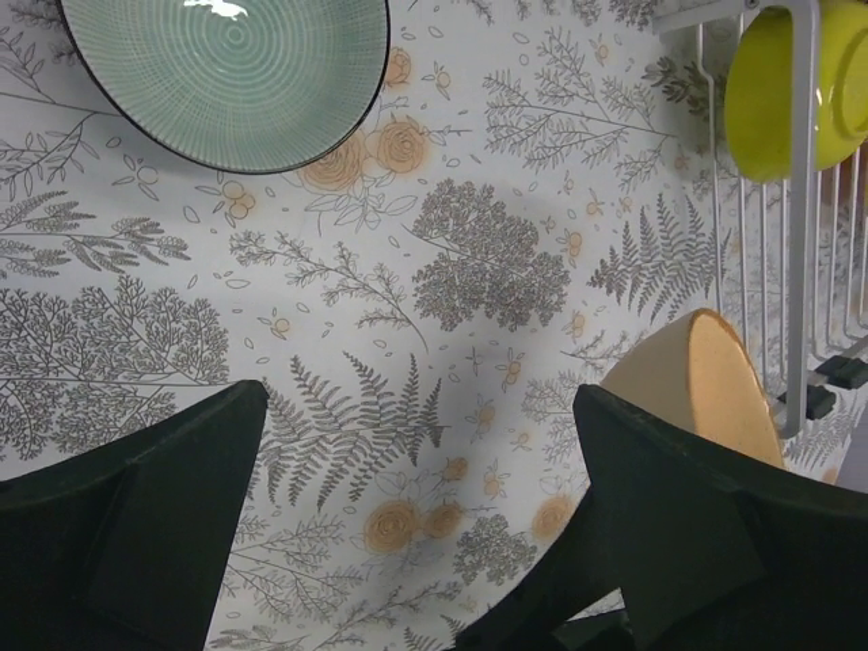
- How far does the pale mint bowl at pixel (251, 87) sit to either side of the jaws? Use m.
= 0.075 left
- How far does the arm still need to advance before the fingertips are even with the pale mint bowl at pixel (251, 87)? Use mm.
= 149
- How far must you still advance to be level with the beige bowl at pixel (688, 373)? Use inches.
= 1.6
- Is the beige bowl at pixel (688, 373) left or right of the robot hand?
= right
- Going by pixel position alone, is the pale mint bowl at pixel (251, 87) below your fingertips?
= no
